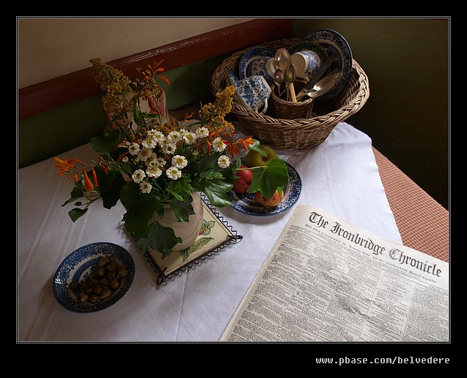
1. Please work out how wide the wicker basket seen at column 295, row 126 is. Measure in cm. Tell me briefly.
Best guess: 33.5 centimetres.
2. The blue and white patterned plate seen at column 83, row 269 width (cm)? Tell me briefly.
About 15.9 centimetres across.
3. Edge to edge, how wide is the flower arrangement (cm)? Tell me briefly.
Roughly 36.6 centimetres.
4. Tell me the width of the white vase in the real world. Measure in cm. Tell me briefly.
11.2 centimetres or so.
